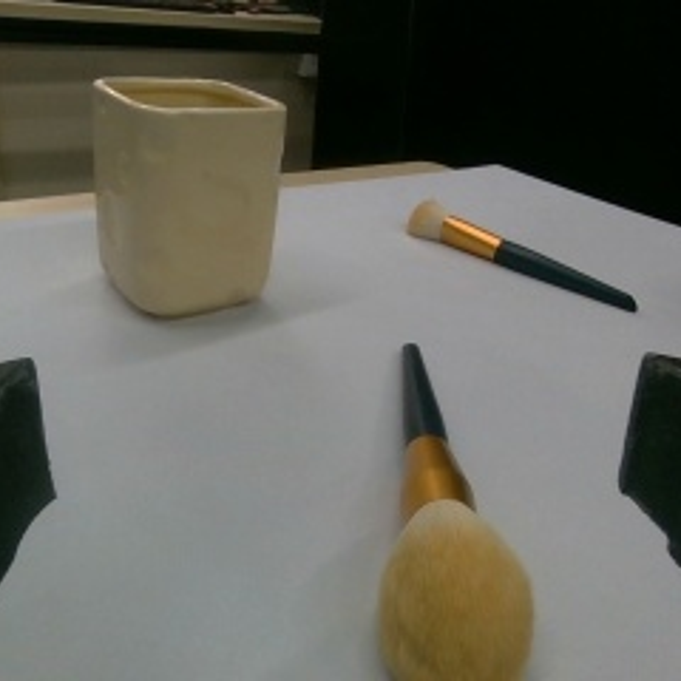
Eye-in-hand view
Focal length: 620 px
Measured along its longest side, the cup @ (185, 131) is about 13.4 centimeters.
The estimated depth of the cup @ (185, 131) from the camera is 27.7 centimeters.
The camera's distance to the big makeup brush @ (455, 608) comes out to 15.1 centimeters.
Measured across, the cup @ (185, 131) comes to 9.3 centimeters.
